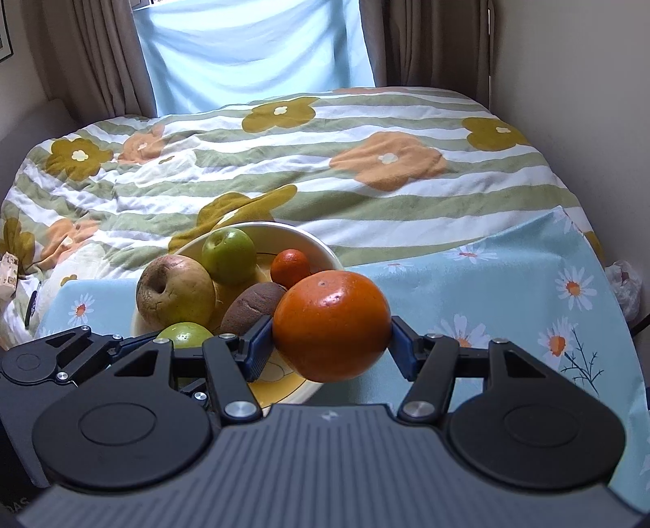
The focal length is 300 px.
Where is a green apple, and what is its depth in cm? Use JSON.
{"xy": [228, 255], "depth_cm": 25.6}
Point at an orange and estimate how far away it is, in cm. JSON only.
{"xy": [332, 321], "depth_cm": 11.4}
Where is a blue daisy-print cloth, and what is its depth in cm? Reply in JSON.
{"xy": [533, 284], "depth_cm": 24.9}
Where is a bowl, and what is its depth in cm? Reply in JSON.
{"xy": [278, 384], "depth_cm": 21.4}
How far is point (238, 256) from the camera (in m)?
0.260
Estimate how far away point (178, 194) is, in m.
0.762
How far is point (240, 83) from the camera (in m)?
1.300
